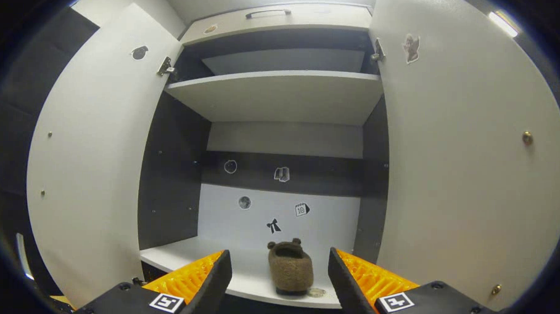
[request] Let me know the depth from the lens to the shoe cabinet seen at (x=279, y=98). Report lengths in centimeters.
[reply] Close to 44.4 centimeters.
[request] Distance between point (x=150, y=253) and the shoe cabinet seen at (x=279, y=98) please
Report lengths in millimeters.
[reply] roughly 515 millimeters
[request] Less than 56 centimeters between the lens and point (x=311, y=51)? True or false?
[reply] True.
